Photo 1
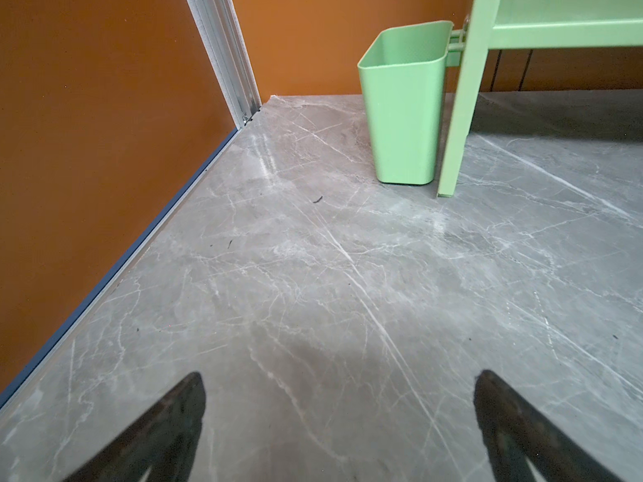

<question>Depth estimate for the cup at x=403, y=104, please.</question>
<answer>Maybe 20.3 cm.</answer>
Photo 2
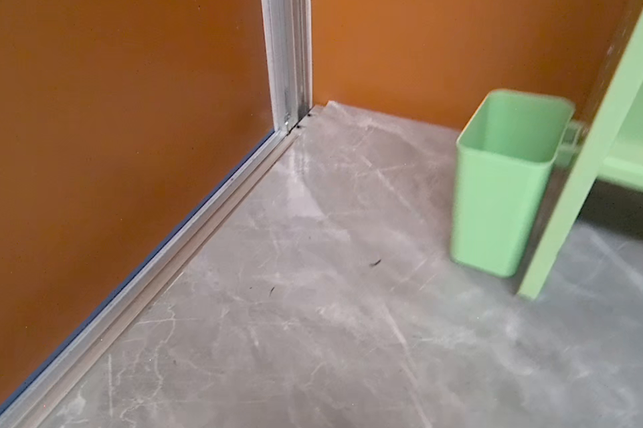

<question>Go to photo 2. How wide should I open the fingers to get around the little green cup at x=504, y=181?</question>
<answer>Around 5.6 cm across.</answer>
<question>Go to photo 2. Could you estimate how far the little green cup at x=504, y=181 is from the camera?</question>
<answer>The little green cup at x=504, y=181 sits about 28.9 cm away.</answer>
